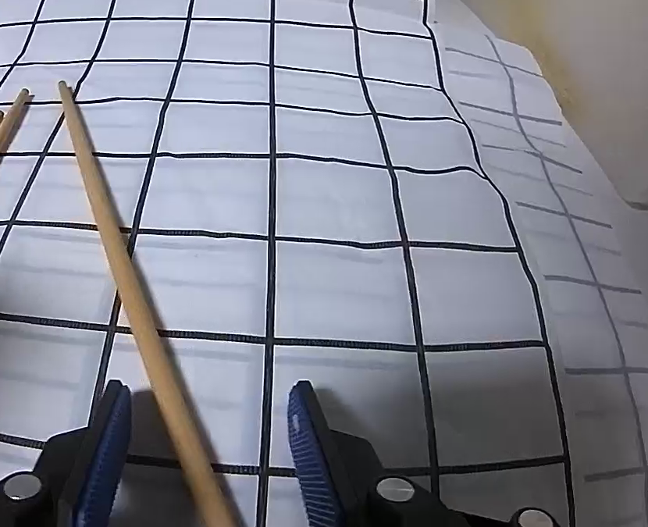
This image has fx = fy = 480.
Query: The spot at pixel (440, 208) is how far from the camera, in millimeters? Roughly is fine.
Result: 181 millimeters.
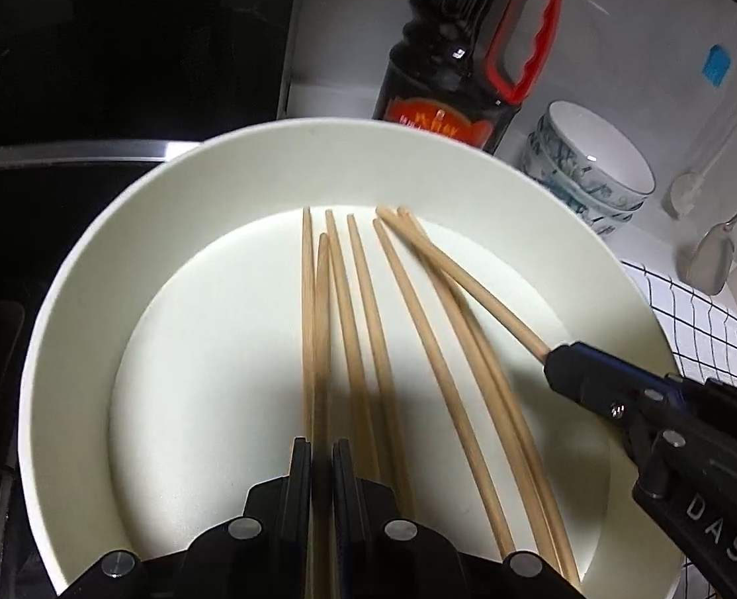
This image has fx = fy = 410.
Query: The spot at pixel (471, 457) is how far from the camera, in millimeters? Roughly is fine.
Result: 173 millimeters.
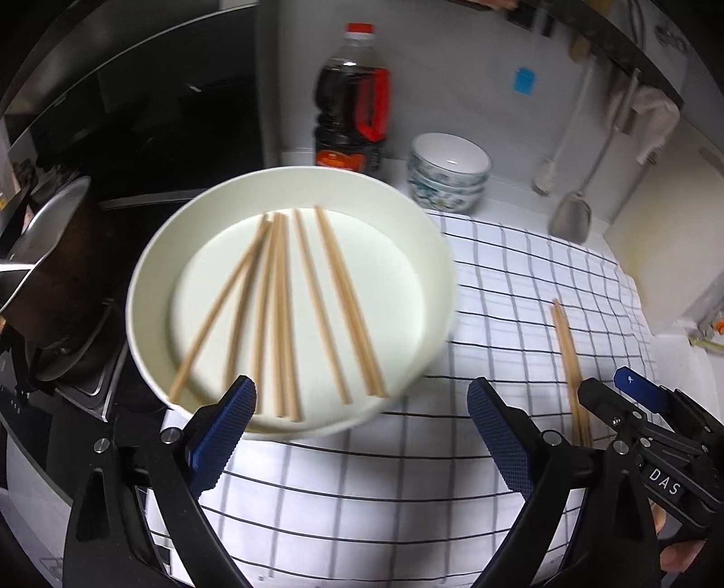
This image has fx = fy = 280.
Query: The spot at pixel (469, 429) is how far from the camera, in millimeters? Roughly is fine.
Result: 223 millimeters.
